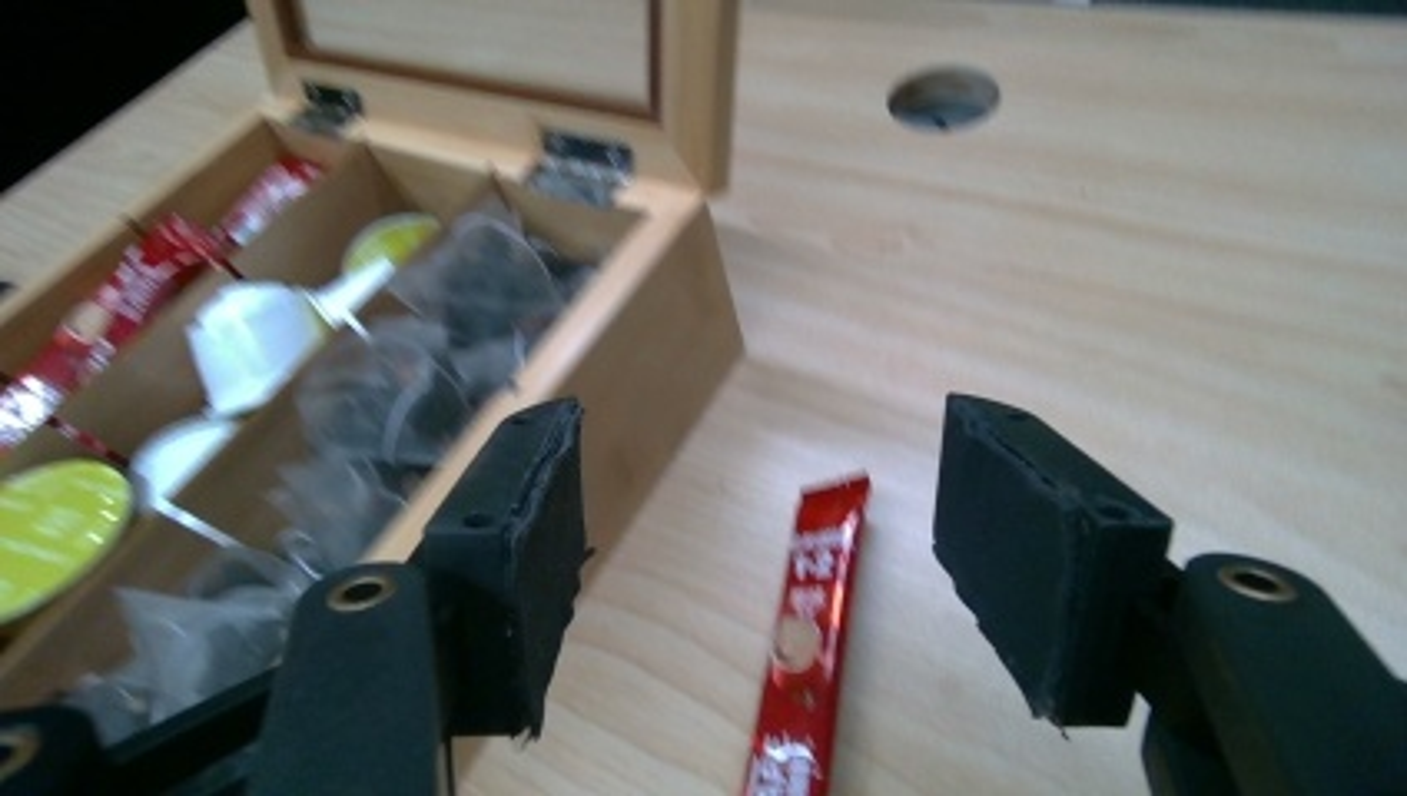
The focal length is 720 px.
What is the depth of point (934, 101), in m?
0.339
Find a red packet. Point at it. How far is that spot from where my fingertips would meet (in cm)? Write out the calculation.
Where the fingertips would meet: pixel (759, 453), depth ≈ 11.2 cm
Red packet: pixel (794, 737), depth ≈ 18.1 cm
Ahead = object depth − fingertip depth = 18.1 − 11.2 = 6.9 cm
Right of the fingertips ≈ 1.5 cm
Down from the fingertips ≈ 7.7 cm
Straight-line distance = √(ahead² + right² + down²) = √(6.9² + 1.5² + 7.7²) = 10.4 cm
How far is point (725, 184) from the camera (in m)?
0.219
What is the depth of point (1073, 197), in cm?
28.0
